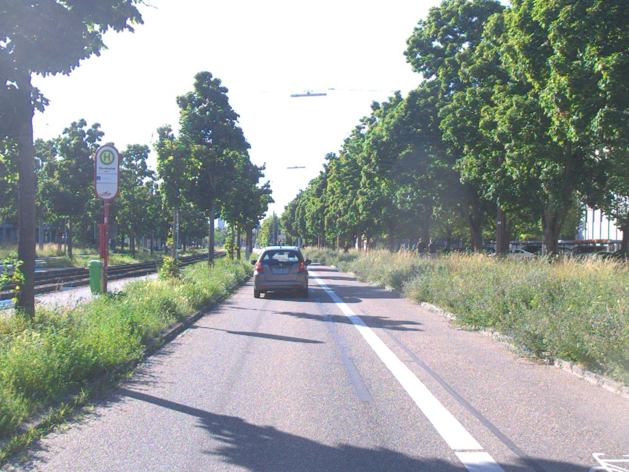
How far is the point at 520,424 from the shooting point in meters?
6.48

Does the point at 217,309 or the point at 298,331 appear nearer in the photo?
the point at 298,331

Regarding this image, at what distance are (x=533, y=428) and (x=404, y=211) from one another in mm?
50130

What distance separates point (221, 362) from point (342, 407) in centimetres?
306

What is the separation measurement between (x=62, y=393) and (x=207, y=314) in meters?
9.25

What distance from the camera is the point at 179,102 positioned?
3119 cm

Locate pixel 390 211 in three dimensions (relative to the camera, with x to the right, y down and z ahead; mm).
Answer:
(5862, -1792, 56450)

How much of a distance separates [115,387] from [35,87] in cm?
405

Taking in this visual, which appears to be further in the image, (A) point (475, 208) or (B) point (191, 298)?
(A) point (475, 208)

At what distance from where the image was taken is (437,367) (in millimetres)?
9547

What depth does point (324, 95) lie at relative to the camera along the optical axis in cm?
3254

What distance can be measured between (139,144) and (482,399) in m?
69.4

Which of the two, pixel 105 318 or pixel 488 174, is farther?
pixel 488 174

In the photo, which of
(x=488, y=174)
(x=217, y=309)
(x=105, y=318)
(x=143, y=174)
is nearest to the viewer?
(x=105, y=318)

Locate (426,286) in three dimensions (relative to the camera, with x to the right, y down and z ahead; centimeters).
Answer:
(291, 126, 1915)

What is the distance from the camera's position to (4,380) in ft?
22.2

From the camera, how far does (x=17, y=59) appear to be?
9.64m

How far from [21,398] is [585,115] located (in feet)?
53.7

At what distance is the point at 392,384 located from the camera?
27.1 ft

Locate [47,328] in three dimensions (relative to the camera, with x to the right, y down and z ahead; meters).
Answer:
(-3.22, 1.06, 8.82)

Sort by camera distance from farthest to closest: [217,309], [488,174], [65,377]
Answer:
[488,174] > [217,309] > [65,377]

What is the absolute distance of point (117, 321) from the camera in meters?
10.3

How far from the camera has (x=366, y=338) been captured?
1232cm
